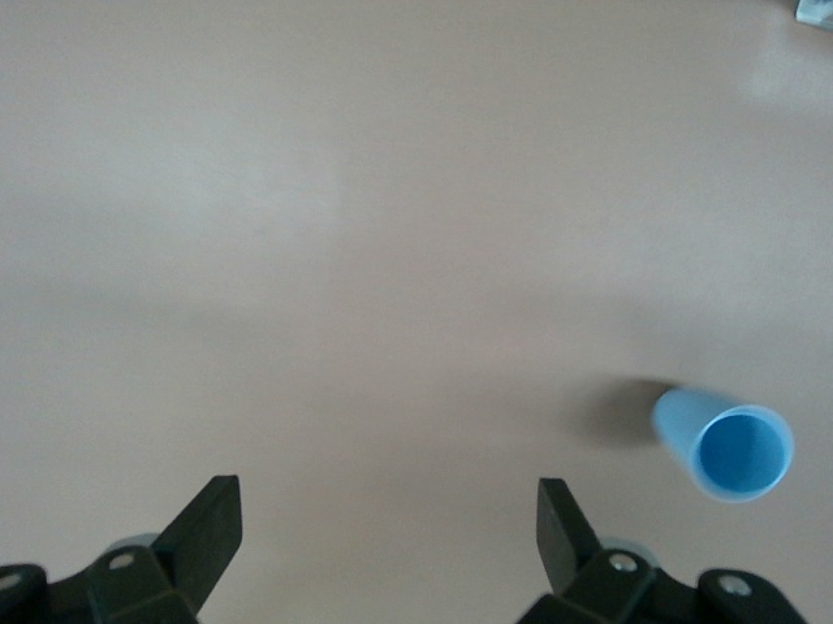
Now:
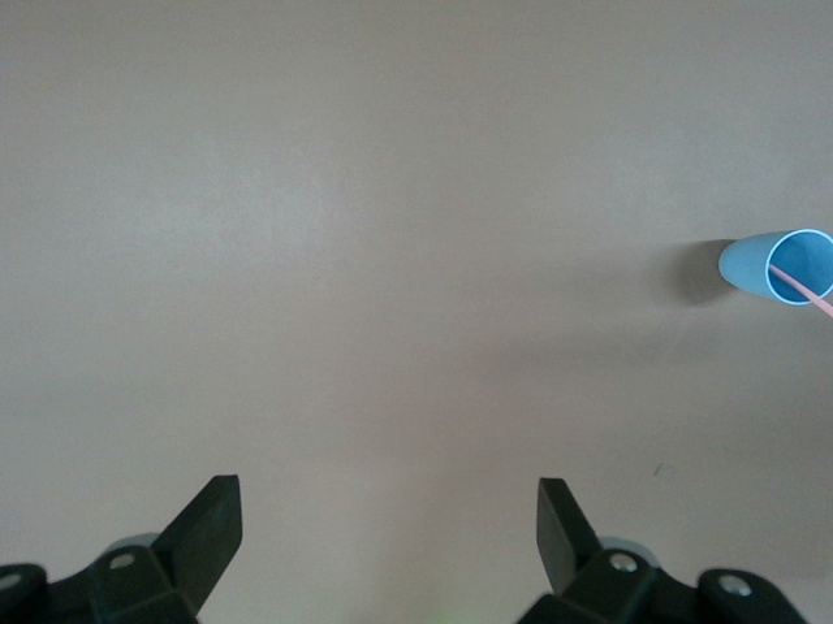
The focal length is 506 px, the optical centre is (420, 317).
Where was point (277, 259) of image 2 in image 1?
[132, 273]
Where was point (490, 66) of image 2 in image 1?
[434, 107]
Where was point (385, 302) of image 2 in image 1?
[249, 355]
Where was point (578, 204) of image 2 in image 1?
[505, 298]
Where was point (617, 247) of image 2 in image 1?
[540, 360]
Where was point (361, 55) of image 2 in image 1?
[282, 55]
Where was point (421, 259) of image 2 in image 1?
[302, 316]
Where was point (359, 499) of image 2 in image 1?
hidden
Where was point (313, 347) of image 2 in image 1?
[153, 387]
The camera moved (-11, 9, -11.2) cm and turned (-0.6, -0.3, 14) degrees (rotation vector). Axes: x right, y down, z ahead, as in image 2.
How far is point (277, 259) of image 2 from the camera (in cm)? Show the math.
In image 1: (132, 273)
Lens distortion: small
Without the rotation = (132, 273) rotated by (0.6, 0.3, -14) degrees = (133, 338)
Parallax in x = 133 − 277 = -144 px
Pixels from centre = 133 − 420 = -287 px
Depth = (focal length × move right − pixels from centre × move ahead) / parallax = (506 × (-11) − (-287) × (-11.2)) / (-144) = (-5566 − 3214.4) / (-144) = -8780.4 / (-144) = 61.0 cm
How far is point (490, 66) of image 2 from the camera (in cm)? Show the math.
In image 1: (434, 107)
Lens distortion: small
Without the rotation = (434, 107) rotated by (0.6, 0.3, -14) degrees = (385, 103)
Parallax in x = 385 − 490 = -105 px
Pixels from centre = 385 − 420 = -35 px
Depth = (focal length × move right − pixels from centre × move ahead) / parallax = (506 × (-11) − (-35) × (-11.2)) / (-105) = (-5566 − 392) / (-105) = -5958 / (-105) = 56.7 cm
